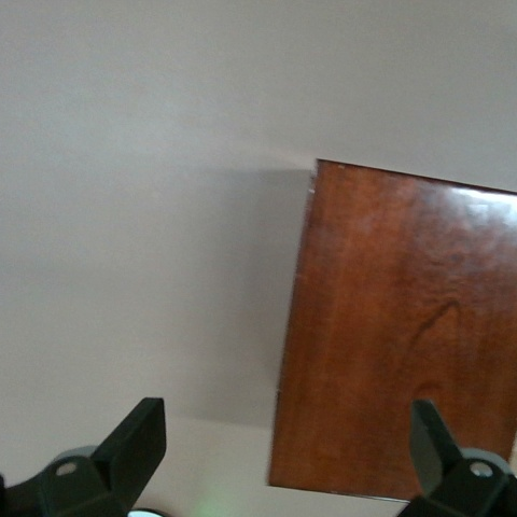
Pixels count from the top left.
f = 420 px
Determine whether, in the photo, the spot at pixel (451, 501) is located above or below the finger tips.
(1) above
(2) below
(2) below
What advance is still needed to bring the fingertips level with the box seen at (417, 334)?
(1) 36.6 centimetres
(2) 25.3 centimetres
(2) 25.3 centimetres
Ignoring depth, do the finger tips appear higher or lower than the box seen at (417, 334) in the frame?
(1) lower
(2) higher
(1) lower
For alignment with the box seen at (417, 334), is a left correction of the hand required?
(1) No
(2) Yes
(1) No
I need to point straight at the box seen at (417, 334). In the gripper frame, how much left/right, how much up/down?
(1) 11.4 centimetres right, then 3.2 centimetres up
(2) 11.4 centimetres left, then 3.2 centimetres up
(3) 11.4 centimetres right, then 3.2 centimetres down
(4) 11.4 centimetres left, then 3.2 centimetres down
(3) 11.4 centimetres right, then 3.2 centimetres down
